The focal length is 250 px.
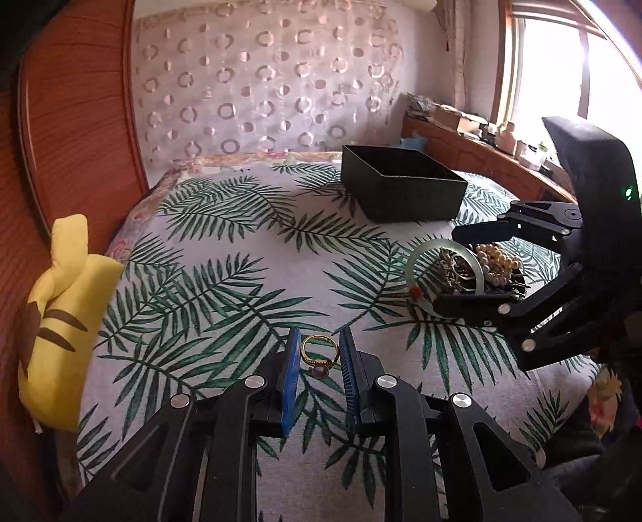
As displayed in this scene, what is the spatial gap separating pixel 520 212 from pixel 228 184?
1.213 feet

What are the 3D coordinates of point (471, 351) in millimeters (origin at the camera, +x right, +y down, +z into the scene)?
(111, 57, 150)

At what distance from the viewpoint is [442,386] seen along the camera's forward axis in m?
0.133

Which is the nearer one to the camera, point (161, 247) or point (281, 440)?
point (281, 440)

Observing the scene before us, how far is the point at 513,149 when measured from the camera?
113.9 cm

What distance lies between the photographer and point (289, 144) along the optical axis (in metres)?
1.921

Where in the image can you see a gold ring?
[320,350]

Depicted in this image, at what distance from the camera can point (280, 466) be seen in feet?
0.319

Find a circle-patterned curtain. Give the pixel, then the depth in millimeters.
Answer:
(261, 80), 1476 millimeters

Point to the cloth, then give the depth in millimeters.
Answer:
(241, 281), 193 millimeters

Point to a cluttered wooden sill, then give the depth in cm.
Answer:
(462,133), 138.9 cm

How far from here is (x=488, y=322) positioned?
0.383 ft

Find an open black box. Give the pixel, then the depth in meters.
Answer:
(401, 183), 0.233 meters

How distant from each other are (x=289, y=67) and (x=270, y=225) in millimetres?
1990

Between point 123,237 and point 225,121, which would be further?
point 225,121

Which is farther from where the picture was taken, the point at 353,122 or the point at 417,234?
the point at 353,122

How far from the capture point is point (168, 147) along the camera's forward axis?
160.6 centimetres

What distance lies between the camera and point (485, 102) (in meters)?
1.335

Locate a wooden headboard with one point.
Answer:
(72, 121)

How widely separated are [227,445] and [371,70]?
7.778 feet

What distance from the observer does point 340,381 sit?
137 mm

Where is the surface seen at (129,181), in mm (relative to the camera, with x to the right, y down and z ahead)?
(-896, -431, 838)

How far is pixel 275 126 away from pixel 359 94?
784 millimetres
